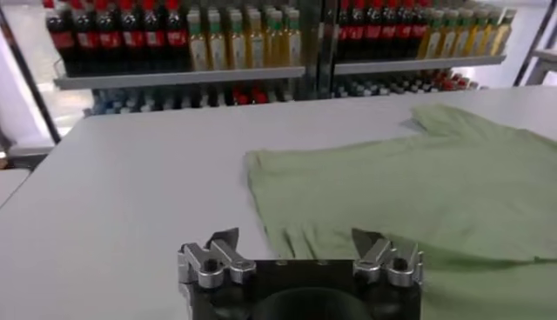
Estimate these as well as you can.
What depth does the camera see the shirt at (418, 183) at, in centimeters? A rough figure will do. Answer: about 42 centimeters
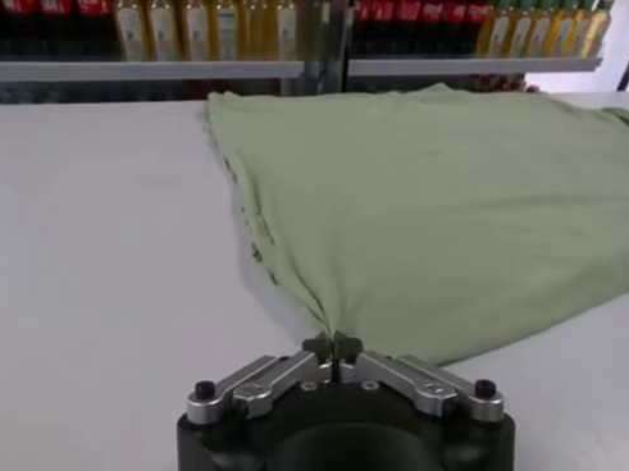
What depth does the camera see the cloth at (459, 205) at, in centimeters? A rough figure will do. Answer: about 37 centimeters
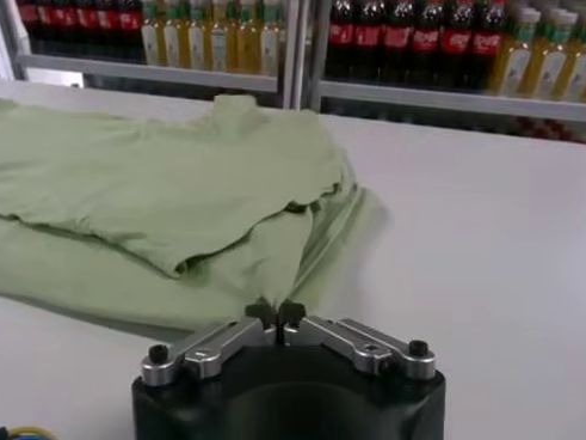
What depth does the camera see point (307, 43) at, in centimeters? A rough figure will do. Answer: about 100 centimeters
